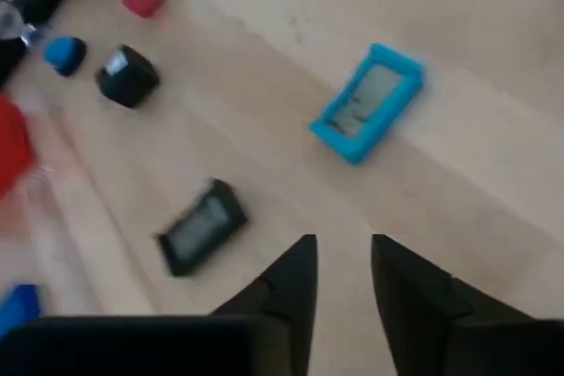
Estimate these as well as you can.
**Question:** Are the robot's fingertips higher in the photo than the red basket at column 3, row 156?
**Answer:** No.

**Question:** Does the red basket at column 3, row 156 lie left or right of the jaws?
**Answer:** Easy: left.

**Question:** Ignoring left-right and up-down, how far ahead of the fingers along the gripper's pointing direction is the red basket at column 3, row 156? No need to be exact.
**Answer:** Roughly 9 in.

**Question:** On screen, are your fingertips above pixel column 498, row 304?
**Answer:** Yes.

